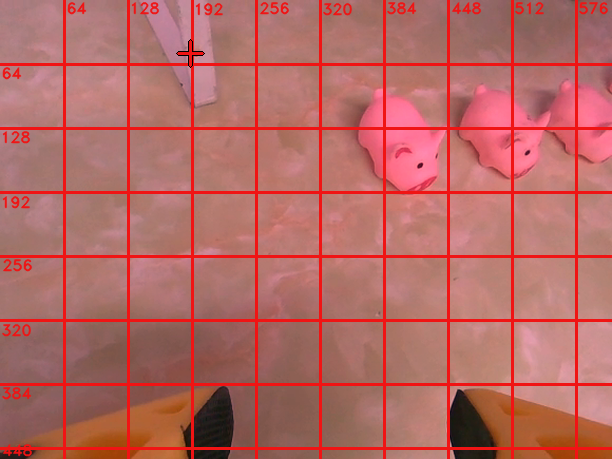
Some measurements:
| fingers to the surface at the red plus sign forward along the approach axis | 11 cm. |
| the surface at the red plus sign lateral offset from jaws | 6 cm to the left. |
